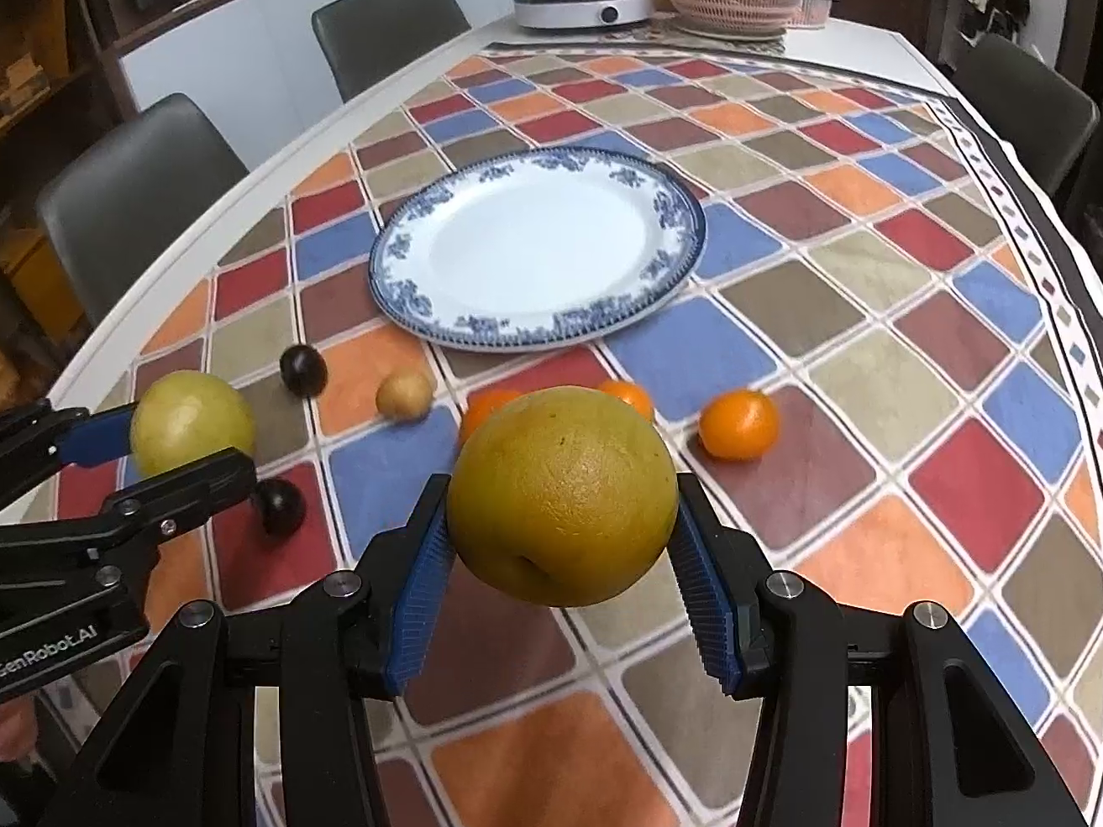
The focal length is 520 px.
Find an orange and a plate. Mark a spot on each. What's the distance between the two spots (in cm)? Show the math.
Orange: pixel (738, 426), depth ≈ 20.1 cm
Plate: pixel (547, 248), depth ≈ 32.7 cm
Offset across the image ≈ 12.5 cm
Depth offset = 32.7 - 20.1 = 12.6 cm
Distance = √(offset across the image² + depth offset²) = √(12.5² + 12.6²) = 17.7 cm
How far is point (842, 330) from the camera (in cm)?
26.0
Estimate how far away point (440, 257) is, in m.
0.331
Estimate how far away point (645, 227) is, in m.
0.329
